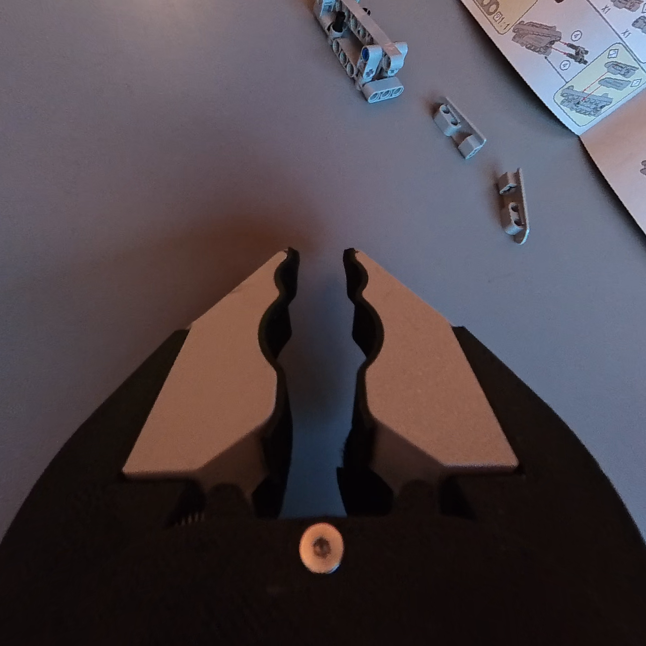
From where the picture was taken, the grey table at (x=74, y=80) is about fifteen centimetres away.
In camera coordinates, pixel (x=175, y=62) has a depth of seventeen centimetres.
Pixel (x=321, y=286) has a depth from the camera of sixteen centimetres.
